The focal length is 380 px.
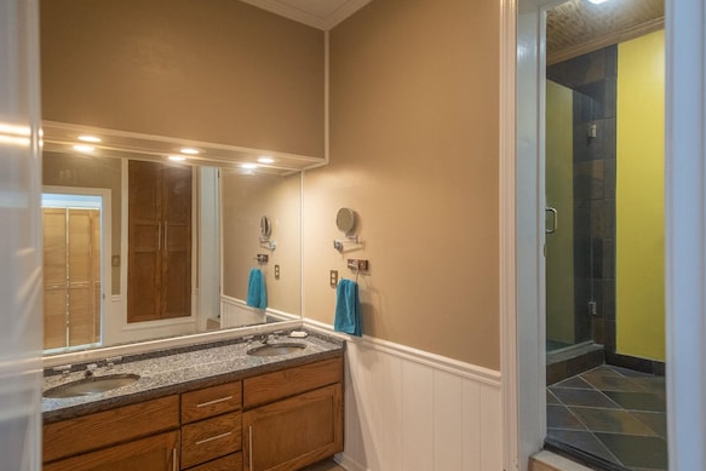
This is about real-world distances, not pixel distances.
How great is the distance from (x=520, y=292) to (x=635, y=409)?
1.53 m

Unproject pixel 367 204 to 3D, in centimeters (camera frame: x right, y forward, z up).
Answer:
(9, 231, 19)

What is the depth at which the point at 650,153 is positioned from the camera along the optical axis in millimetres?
2958

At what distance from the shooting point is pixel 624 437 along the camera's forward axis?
199cm

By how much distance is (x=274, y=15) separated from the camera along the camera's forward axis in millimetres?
2406

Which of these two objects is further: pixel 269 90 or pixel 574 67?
pixel 574 67

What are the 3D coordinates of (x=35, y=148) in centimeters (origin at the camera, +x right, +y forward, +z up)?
(-58, 68, 16)

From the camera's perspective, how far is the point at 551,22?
281cm

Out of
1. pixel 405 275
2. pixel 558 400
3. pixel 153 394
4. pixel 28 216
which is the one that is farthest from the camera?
pixel 558 400

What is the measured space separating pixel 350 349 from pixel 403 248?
81 cm

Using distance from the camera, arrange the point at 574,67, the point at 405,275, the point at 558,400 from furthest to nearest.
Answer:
the point at 574,67 > the point at 558,400 > the point at 405,275

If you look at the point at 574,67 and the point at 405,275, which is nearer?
the point at 405,275

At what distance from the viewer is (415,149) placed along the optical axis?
203 centimetres

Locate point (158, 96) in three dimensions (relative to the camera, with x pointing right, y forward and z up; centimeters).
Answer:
(-102, 197, 73)

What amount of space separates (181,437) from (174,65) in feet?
6.29

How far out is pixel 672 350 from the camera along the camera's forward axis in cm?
37

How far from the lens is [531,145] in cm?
165

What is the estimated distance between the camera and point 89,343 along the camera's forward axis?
2.03m

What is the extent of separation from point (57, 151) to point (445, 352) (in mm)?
2275

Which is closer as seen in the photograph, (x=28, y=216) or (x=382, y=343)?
(x=28, y=216)

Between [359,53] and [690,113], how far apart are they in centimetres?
231

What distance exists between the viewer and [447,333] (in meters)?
1.87

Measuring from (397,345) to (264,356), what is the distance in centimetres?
87
